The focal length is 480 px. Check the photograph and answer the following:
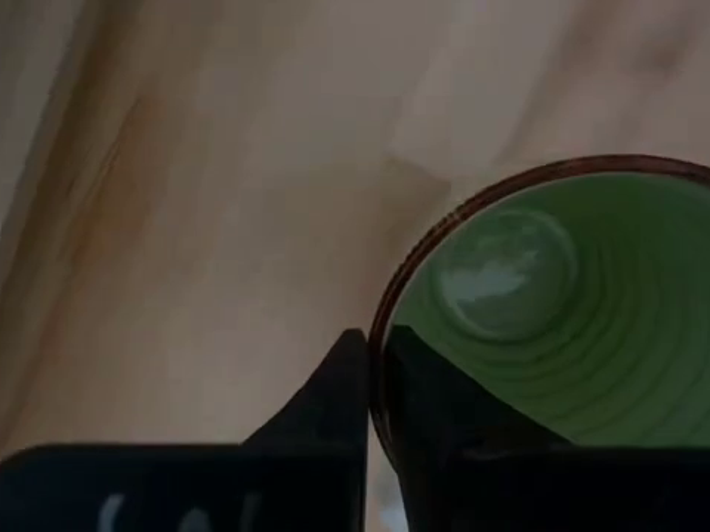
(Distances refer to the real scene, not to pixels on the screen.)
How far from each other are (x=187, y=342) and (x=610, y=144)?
183 mm

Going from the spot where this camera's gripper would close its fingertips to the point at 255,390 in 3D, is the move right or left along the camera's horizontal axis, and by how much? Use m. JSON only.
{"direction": "left", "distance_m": 0.046}

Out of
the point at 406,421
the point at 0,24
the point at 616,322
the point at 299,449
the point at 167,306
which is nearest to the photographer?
the point at 299,449

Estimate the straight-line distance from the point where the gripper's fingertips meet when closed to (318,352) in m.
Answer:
0.086

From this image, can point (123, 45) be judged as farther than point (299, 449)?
Yes

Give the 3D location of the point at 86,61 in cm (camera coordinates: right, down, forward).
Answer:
(-9.3, -7.1, 16.2)

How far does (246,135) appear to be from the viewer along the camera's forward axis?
0.173 m

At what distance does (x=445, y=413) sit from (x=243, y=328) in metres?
0.132

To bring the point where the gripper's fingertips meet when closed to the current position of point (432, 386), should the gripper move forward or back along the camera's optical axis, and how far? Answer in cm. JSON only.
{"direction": "back", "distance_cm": 3.4}

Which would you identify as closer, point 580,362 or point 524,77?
point 580,362

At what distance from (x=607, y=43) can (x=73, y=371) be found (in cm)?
24.0

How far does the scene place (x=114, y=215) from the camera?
173 millimetres

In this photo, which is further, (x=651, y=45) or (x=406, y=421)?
(x=651, y=45)

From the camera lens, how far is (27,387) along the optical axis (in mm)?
180

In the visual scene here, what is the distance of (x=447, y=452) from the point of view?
0.061 metres

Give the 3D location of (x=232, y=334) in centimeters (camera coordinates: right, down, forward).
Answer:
(-4.8, 2.7, 18.6)

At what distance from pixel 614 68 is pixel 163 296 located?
7.58 inches

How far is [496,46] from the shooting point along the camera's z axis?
178 millimetres

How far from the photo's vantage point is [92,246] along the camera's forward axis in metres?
0.174

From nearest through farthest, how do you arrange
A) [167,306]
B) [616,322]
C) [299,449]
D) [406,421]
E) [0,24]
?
[299,449] → [406,421] → [0,24] → [616,322] → [167,306]

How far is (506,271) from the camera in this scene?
17.1 centimetres

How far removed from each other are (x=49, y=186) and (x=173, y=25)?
73 mm

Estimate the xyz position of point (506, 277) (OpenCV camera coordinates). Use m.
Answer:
(0.054, 0.004, 0.172)

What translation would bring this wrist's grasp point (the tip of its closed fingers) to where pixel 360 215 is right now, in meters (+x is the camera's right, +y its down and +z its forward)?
(-0.004, -0.040, 0.074)

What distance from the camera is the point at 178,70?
0.166m

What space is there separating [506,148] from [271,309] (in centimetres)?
11.0

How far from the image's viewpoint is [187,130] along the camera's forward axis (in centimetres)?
17.0
